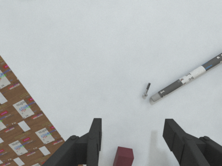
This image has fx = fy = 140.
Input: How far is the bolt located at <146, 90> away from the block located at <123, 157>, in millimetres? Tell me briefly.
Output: The distance is about 99mm.
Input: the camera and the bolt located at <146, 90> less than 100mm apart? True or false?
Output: False.
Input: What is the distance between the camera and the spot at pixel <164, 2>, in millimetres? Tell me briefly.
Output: 143mm or so.
